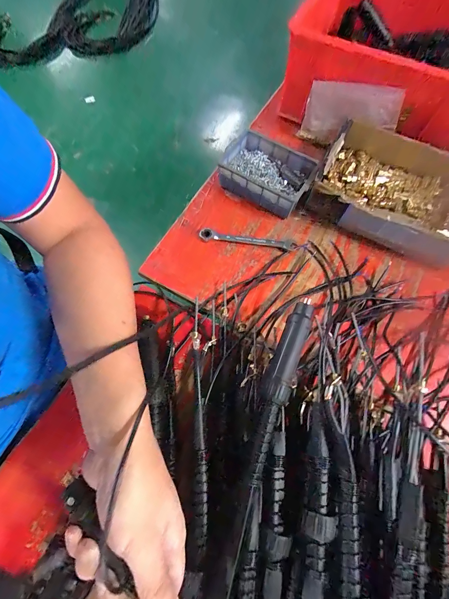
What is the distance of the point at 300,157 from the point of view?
18.37 inches

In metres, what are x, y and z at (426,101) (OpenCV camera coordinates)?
(0.316, -0.310, 0.447)

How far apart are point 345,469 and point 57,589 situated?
30.4cm

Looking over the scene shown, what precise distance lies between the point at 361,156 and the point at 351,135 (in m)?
0.047

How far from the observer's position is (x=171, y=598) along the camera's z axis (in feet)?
0.684

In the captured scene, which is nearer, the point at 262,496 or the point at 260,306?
the point at 262,496

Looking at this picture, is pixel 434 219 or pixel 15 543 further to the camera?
pixel 434 219

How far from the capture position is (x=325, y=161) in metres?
0.461

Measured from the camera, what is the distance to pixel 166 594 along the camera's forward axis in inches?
8.15

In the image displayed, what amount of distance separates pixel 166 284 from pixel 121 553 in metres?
0.307

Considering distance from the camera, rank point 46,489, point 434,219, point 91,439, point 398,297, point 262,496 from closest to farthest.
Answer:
point 91,439, point 262,496, point 46,489, point 398,297, point 434,219

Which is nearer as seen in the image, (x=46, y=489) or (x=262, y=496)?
(x=262, y=496)

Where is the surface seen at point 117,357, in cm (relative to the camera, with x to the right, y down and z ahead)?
(-10.4, 5.7, 27.7)

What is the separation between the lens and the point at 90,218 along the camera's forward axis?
32.8 cm

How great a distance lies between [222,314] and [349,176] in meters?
0.335

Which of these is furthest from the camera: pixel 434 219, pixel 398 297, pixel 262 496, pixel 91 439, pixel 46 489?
pixel 434 219

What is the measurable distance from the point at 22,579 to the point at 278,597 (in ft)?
0.816

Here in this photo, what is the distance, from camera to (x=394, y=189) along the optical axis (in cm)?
49.1

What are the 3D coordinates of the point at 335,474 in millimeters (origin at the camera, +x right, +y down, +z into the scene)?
(101, 160, 260)

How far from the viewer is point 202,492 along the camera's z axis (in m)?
0.287

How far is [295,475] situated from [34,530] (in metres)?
0.282

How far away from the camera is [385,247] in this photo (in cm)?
44.9

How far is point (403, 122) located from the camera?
508mm
